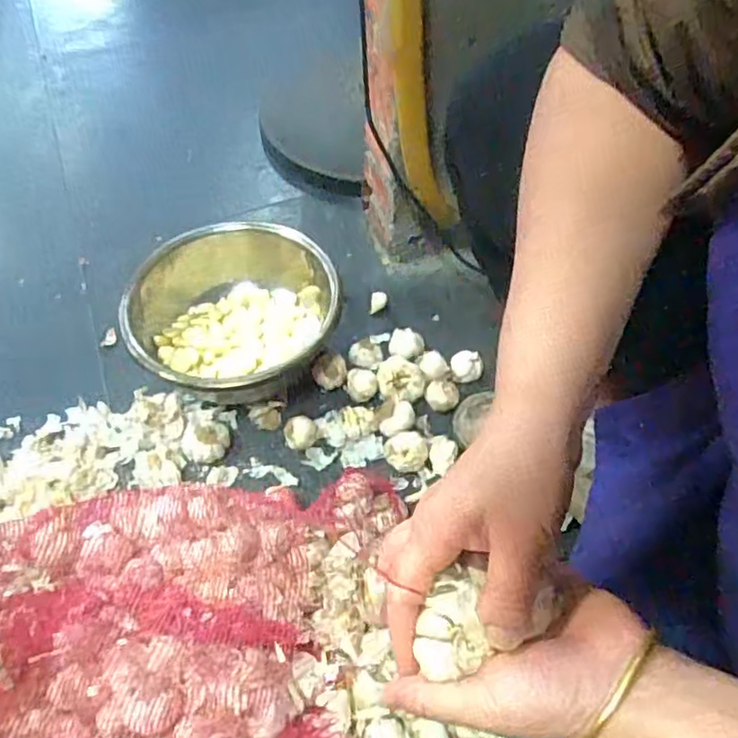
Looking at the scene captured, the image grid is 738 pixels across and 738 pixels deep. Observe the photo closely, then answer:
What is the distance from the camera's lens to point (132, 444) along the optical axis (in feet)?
2.567

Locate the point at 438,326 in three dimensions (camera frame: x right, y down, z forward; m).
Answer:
(0.099, -0.061, 0.911)

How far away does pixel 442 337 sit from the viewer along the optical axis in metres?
0.913

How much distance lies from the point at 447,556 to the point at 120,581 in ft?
1.376

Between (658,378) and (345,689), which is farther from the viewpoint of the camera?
(345,689)

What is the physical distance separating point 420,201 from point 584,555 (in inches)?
21.33

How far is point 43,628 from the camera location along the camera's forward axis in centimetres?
59.8

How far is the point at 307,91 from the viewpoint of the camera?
1.381 meters

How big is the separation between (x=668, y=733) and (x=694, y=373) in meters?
0.239

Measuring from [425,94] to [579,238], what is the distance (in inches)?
19.30

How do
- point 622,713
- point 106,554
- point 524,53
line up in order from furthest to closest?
1. point 524,53
2. point 106,554
3. point 622,713

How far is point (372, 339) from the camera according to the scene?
0.865 meters

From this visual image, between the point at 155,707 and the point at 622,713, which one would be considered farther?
the point at 155,707

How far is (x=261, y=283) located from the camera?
0.933 metres

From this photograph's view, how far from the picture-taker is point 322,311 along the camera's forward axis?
90.5 centimetres

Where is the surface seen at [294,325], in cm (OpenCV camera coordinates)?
(-10.0, -5.8, 85.5)

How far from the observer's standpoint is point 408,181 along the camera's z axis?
83.2 cm

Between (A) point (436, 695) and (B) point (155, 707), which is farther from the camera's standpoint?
(B) point (155, 707)

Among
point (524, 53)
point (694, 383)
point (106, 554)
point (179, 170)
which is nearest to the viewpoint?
point (694, 383)

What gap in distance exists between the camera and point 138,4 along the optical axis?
1.371 metres

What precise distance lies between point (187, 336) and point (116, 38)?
819 millimetres

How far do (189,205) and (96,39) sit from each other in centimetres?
36.8

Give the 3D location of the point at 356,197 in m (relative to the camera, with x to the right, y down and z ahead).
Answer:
(-0.020, -0.280, 1.052)
